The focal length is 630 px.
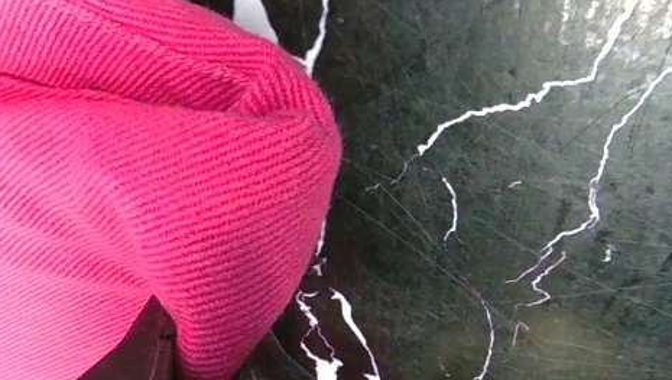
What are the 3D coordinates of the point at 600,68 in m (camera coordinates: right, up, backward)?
(0.044, 0.020, -0.118)

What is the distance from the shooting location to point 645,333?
0.479 feet

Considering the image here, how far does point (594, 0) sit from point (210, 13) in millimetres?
63

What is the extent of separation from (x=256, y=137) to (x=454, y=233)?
0.209 ft

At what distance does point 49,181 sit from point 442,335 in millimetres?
99

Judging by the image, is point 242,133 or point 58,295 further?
point 58,295

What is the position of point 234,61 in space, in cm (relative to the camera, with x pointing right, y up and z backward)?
(-1.7, 2.2, -10.6)

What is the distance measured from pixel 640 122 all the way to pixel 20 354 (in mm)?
158

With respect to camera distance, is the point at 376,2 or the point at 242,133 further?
the point at 376,2

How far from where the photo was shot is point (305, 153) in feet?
0.30

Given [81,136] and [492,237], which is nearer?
[81,136]

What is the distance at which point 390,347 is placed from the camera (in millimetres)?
162

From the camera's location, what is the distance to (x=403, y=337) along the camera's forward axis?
16.0 cm

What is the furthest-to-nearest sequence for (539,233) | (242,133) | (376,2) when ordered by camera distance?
(539,233) > (376,2) > (242,133)

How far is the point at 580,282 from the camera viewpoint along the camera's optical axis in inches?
5.58

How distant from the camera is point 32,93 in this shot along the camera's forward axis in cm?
11.3

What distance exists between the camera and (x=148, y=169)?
3.67 inches

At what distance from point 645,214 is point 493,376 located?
0.179 ft

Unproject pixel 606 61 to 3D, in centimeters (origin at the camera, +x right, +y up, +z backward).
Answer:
(4.4, 2.1, -11.7)

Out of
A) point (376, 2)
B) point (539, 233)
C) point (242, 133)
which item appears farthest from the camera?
point (539, 233)

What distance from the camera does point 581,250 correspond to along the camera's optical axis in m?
0.14

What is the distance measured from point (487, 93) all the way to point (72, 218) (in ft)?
0.27

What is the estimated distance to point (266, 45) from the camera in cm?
10.6
